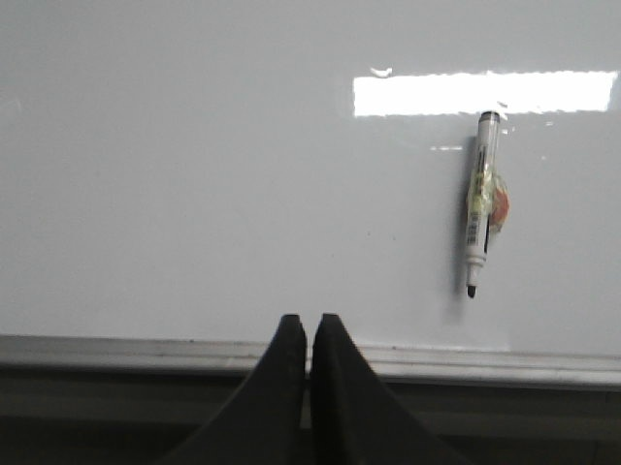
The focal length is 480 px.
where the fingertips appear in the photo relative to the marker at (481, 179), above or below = below
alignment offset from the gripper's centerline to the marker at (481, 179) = 12.2 centimetres to the right, 2.3 centimetres down
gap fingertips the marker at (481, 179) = 25.3 centimetres
